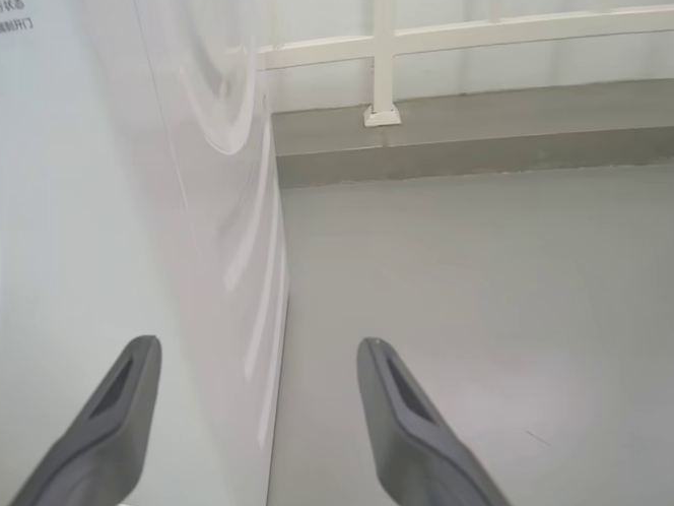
Question: How far off is the point at column 202, row 1 from whoever took this picture?
Answer: 32.4 centimetres.

Question: Estimate depth: the point at column 304, row 268.
Answer: 84.6 centimetres.

Question: is the camera less than 200 centimetres away from the point at column 404, row 12
(yes/no)
Answer: Yes.

